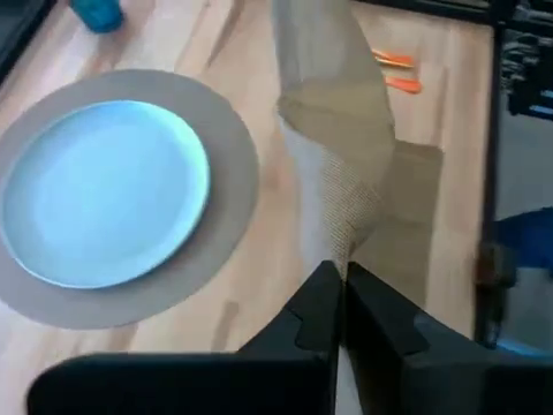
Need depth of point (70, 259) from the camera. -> 47.7 centimetres, roughly.
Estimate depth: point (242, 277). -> It's 46.2 centimetres away.
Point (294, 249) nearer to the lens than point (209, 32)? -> Yes
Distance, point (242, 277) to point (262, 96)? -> About 27.1 centimetres.
